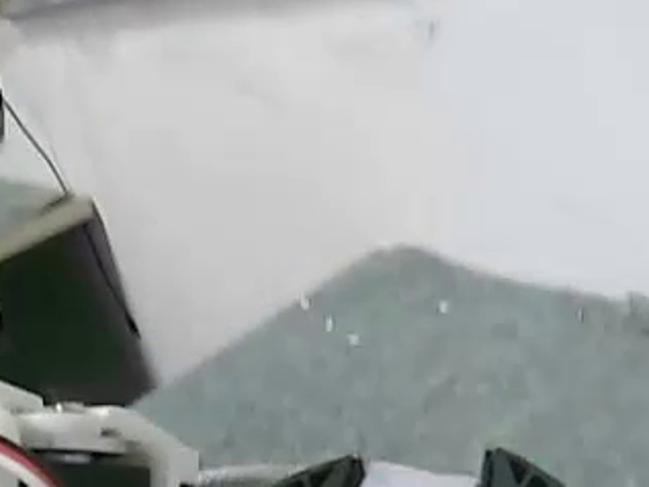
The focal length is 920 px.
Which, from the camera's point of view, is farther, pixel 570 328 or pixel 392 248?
pixel 392 248

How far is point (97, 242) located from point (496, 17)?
851mm

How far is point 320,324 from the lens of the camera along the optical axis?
2.465 ft

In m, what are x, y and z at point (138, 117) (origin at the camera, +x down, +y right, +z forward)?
(-0.137, -0.200, 1.066)

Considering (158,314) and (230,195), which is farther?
(158,314)

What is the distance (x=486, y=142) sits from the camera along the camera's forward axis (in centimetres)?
68.0

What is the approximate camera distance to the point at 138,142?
3.607 ft

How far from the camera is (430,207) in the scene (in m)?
0.77

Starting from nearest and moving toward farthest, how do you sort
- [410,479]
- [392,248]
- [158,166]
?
[410,479]
[392,248]
[158,166]

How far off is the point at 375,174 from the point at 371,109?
0.07m

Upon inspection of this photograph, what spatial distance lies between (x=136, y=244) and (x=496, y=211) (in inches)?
25.97

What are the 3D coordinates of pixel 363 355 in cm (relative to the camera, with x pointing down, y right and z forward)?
(8.3, 2.8, 68.3)

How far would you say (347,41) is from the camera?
0.74m

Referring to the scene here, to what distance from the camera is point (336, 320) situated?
749 millimetres

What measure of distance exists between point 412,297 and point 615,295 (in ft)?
0.55

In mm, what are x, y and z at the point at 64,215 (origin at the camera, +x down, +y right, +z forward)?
(-35, -337, 1295)

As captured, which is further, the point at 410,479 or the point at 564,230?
the point at 564,230

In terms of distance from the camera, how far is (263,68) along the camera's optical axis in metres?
0.84

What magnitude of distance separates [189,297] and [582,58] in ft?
2.45

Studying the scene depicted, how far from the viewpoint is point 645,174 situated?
0.58 meters

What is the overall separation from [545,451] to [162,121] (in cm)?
64.1

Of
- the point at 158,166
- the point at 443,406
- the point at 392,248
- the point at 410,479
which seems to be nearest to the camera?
the point at 410,479

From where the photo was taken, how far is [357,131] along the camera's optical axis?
2.596ft
